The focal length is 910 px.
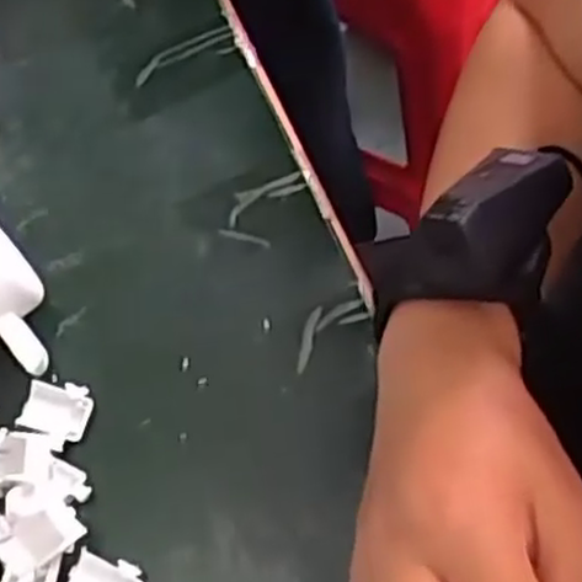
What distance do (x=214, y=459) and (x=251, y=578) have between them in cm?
5.4

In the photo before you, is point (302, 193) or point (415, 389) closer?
point (415, 389)

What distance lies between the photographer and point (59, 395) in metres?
0.41

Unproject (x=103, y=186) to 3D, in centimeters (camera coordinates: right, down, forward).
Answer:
(-9.5, -5.3, 46.5)

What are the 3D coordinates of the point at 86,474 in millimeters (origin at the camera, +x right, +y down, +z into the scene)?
(-89, 80, 397)

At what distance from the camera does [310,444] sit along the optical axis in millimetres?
391

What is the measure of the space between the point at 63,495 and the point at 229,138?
0.20 meters

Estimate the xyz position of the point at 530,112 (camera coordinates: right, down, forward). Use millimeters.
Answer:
(105, -78, 396)

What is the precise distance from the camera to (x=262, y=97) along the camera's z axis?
475 millimetres

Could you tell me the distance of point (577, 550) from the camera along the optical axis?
0.27m

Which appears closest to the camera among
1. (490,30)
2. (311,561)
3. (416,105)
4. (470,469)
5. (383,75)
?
(470,469)

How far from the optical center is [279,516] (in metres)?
0.38

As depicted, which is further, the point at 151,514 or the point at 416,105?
the point at 416,105

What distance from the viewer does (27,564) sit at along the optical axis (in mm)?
375

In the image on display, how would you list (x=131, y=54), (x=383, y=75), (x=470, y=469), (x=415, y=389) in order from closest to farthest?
(x=470, y=469)
(x=415, y=389)
(x=131, y=54)
(x=383, y=75)

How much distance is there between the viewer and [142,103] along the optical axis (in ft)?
1.60

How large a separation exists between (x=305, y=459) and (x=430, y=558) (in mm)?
137

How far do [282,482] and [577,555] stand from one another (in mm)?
145

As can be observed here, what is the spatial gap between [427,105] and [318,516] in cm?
72.8

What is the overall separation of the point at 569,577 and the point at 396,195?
34.76 inches

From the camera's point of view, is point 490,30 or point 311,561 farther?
point 490,30

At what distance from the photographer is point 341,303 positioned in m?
0.41

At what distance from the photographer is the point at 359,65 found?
1.25 metres
